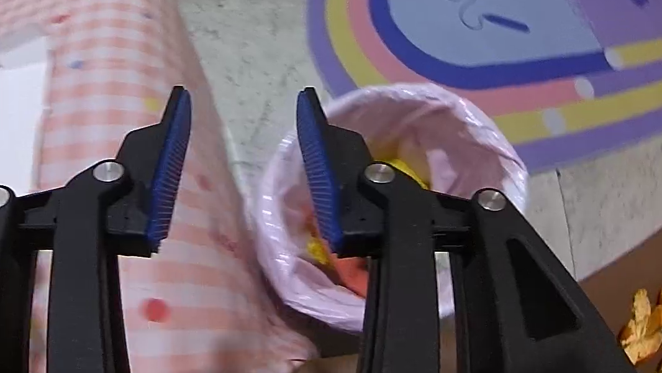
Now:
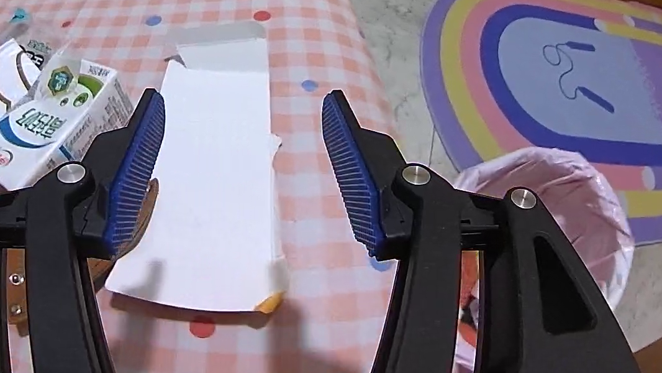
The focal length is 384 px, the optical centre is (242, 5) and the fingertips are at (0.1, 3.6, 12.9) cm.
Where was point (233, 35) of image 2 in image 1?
[28, 38]
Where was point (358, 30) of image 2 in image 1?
[143, 13]
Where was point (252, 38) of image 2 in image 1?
[36, 38]
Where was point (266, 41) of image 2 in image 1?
[47, 39]
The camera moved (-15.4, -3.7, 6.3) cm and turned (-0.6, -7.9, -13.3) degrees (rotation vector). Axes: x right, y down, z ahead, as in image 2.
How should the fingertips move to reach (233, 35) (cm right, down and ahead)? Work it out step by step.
Same point in image 1: (28, 38)
Lens distortion: too large to triangulate
Depth ≈ 28.9 cm
Right of the camera = (x - centre x) · depth / focal length = (233 - 242) · 28.9 / 384 = -0.7 cm
Down from the camera = (y - centre y) · depth / focal length = (35 - 5) · 28.9 / 384 = 2.3 cm
Offset = (right, down, depth) - fingertips = (-0.7, 2.3, 28.9) - (0.1, 3.6, 12.9) = (-0.8, -1.3, 16.0) cm
Is that point where the fingertips would close? no
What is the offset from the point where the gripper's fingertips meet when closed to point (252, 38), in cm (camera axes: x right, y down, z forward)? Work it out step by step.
Same point in image 1: (36, 38)
Lens distortion: too large to triangulate
Depth ≈ 28.3 cm
Right of the camera = (x - centre x) · depth / focal length = (252 - 242) · 28.3 / 384 = 0.7 cm
Down from the camera = (y - centre y) · depth / focal length = (38 - 5) · 28.3 / 384 = 2.4 cm
Offset = (right, down, depth) - fingertips = (0.7, 2.4, 28.3) - (0.1, 3.6, 12.9) = (0.6, -1.2, 15.4) cm
Is that point where the fingertips would close? no
